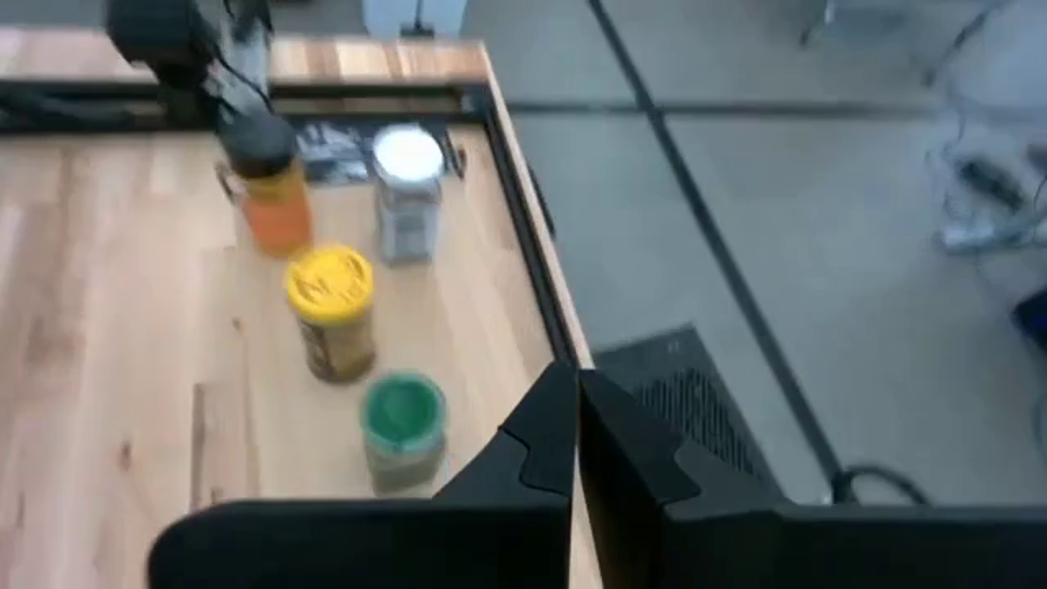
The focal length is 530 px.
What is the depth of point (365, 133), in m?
0.683
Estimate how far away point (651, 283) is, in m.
1.619
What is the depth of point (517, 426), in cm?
7.7
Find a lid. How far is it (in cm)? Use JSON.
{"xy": [329, 280], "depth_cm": 30.1}
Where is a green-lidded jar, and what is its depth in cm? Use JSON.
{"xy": [404, 408], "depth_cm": 27.6}
